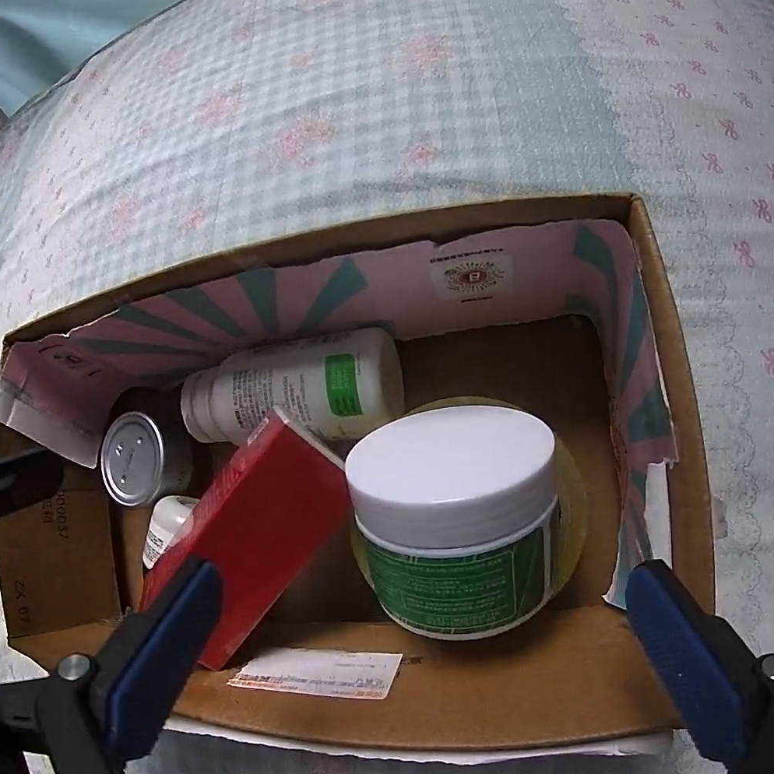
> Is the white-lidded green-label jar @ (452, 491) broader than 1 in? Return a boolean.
True
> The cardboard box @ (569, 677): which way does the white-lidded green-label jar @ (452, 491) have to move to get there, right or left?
Right
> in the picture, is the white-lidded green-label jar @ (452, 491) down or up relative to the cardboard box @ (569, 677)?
Up
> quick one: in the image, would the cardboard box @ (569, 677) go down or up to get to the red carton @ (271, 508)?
Up
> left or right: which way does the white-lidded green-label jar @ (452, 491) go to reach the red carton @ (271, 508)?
Left
